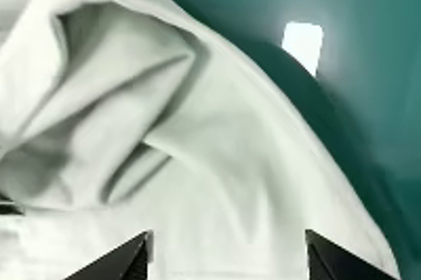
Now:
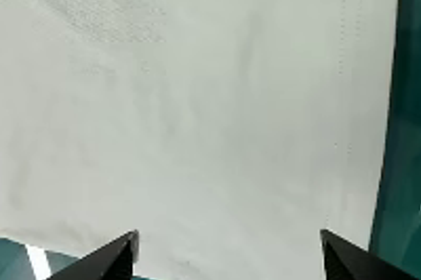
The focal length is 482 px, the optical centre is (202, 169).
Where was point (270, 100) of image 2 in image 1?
out of view
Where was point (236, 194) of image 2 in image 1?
out of view
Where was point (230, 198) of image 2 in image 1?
out of view
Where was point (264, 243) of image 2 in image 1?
out of view
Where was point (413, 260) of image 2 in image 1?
out of view
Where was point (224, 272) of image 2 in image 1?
out of view
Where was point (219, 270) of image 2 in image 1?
out of view
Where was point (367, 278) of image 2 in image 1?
on the gripper
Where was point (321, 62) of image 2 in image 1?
out of view
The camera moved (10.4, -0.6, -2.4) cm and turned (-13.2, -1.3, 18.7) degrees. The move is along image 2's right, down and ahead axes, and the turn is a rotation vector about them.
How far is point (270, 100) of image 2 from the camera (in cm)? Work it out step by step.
Match in image 1: out of view, so can't triangulate
Depth ~ 21.2 cm
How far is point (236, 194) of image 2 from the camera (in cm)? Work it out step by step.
Match in image 1: out of view, so can't triangulate
Depth ~ 24.2 cm
